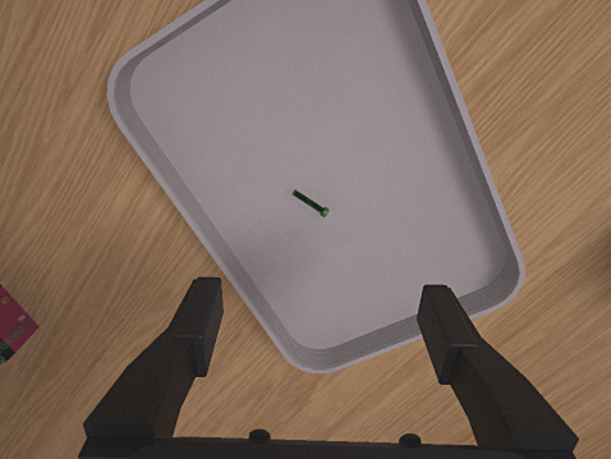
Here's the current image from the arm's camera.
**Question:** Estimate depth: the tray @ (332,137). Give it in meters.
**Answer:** ~0.24 m

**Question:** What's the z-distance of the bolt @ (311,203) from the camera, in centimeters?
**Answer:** ~26 cm

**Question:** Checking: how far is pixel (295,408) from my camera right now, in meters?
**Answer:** ~0.34 m

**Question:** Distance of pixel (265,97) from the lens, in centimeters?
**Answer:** ~23 cm

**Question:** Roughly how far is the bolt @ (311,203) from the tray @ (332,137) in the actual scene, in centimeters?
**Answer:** ~4 cm

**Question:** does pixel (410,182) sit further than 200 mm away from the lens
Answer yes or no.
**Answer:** yes

